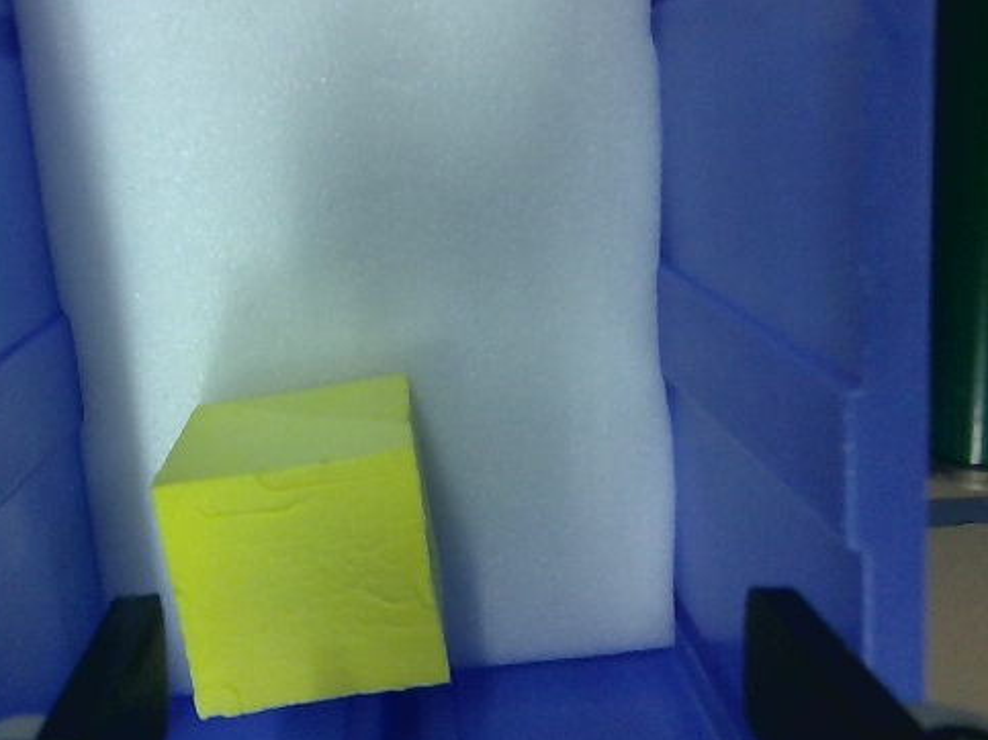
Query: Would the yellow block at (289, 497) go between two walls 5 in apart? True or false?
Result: True.
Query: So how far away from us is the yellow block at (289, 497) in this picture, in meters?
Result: 0.215 m.
